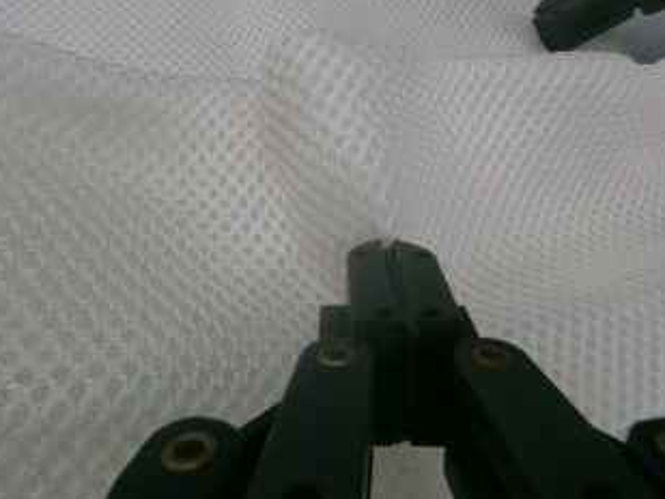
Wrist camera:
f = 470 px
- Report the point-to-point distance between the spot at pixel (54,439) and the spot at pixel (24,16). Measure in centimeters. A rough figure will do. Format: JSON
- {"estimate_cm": 17}
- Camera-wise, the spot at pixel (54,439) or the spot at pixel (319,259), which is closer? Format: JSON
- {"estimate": "spot at pixel (54,439)"}
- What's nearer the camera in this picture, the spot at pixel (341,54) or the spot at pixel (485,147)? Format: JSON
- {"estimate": "spot at pixel (341,54)"}
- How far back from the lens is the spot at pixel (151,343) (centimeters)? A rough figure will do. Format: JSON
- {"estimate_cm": 11}
